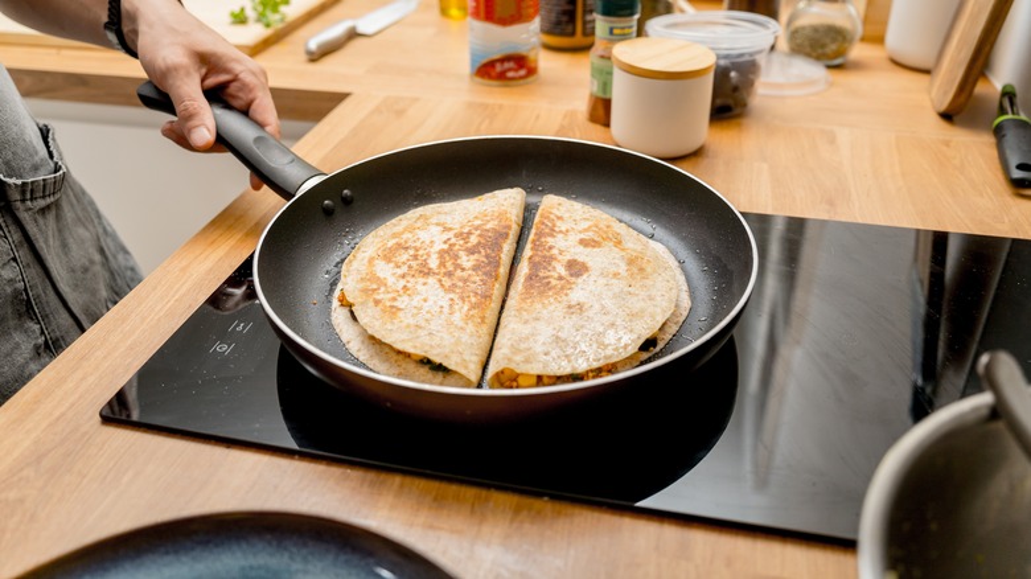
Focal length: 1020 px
What depth would a depth sensor at the camera report for the wooden lid on canister at 664,58, in mm? -> 792 millimetres.
Depth to the pan rim, please. Measure in mm. -> 506 millimetres.
How far apart are the wooden lid on canister at 664,58 and the pan rim at 510,393 in real space, point to point, in mm? -> 387 millimetres.
For this image, is the camera closer to the quesadilla half at 584,299 or not, when compared with the clear plastic container at 728,49? Return a boolean. -> True
Which one is closer up, the surface at 325,312 or the white ceramic canister at 661,95? -> The surface at 325,312.
Please tell me the depth of the surface at 561,294 as seen from the camera. Measure in mm. -> 644 millimetres.
